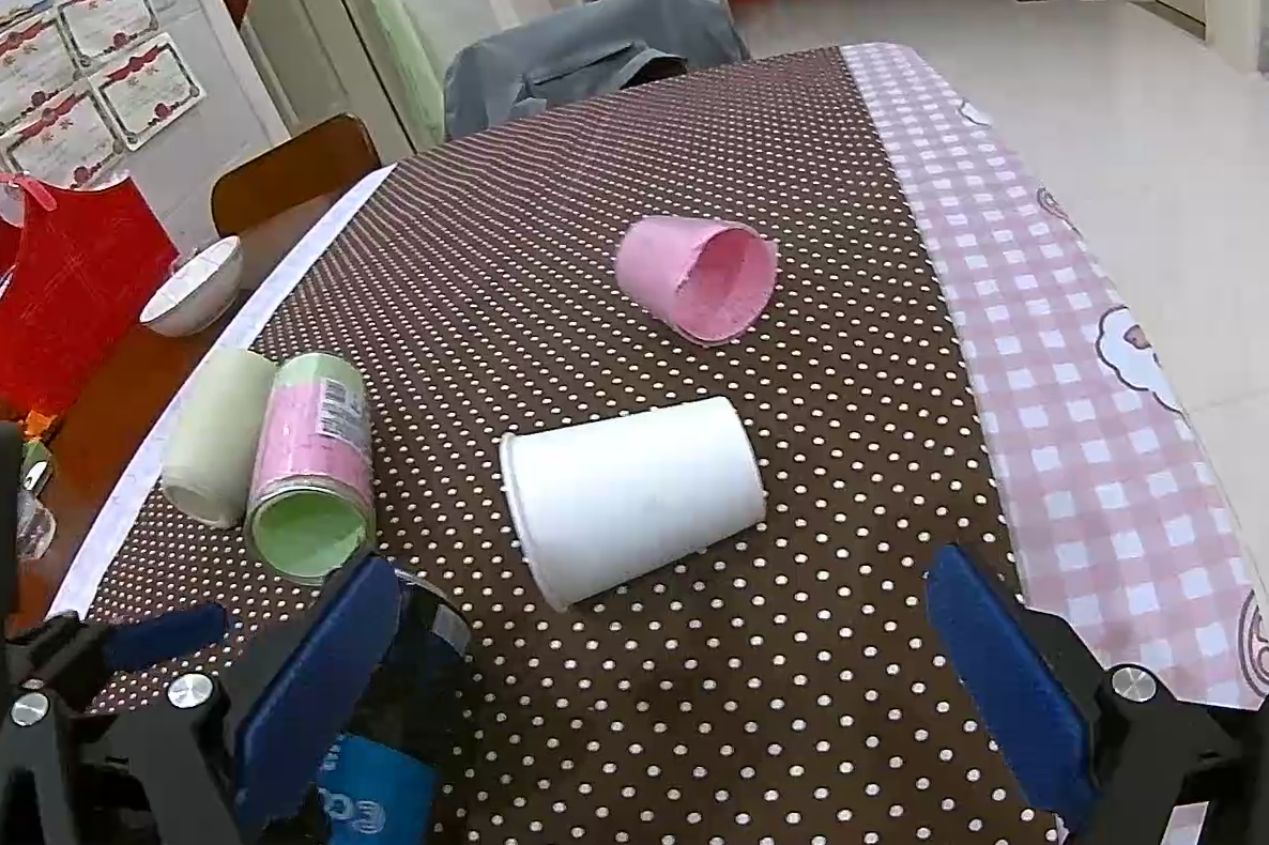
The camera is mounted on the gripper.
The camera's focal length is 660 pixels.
Query: If your eyes travel down the frame, which of the white cup near (x=633, y=496) or the pink cup near (x=698, y=277) is the final one they meet?
Result: the white cup
Query: If the two were slid sideways, each keeping its distance from the camera, until they overlapped in the picture, which of the pink cup near (x=698, y=277) or the white cup near (x=633, y=496) would be on top?
Result: the white cup
Query: Would it be incorrect to say the pink cup near (x=698, y=277) sits farther from the lens than the white cup near (x=633, y=496)?
Result: no
Query: If y increases upward from the bottom of the image, is the y of the white cup near (x=633, y=496) minus the y of the pink cup near (x=698, y=277) positive or negative?
Result: negative
